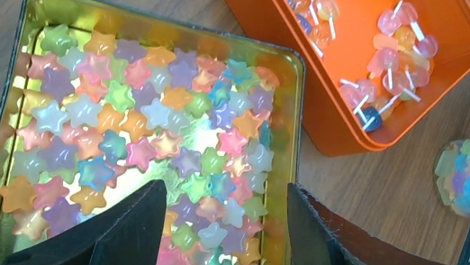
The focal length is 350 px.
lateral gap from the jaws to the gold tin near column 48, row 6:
Left by 10.7 centimetres
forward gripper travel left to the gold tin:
11.1 centimetres
